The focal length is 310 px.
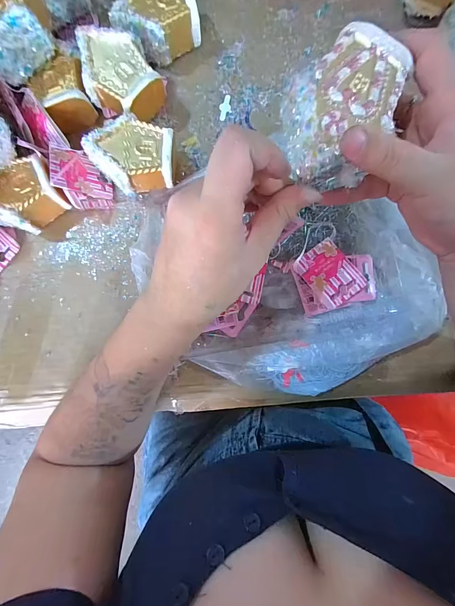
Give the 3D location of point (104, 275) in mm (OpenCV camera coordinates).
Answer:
(-135, -31, 342)

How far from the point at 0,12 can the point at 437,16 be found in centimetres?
41.2

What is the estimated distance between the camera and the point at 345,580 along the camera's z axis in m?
0.187

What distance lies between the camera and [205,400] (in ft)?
1.141

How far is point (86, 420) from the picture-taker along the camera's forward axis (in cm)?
26.3

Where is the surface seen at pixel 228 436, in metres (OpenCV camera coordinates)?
(0.002, 0.178, 0.418)

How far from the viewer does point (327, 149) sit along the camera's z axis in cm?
18.1

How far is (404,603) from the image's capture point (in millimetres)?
169

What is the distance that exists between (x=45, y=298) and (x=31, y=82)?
0.215 metres

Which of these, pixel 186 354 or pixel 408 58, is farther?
pixel 186 354

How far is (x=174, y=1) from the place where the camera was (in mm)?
311

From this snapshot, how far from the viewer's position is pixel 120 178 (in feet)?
0.976

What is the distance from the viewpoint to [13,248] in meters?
0.342

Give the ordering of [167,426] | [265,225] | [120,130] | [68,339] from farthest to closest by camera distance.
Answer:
[167,426] > [68,339] > [120,130] > [265,225]

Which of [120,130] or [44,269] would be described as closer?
[120,130]

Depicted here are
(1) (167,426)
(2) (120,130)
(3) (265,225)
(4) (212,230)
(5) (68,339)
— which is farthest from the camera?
(1) (167,426)

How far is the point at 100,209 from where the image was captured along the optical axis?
0.343 m

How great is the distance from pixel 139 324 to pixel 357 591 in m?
0.210

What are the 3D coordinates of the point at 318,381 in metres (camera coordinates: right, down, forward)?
(0.091, 0.079, 0.317)

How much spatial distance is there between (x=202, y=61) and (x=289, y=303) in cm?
28.6

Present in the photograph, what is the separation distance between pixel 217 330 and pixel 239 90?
266 millimetres

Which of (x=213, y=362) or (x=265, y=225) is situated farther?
(x=213, y=362)

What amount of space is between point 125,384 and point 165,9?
36.1 centimetres
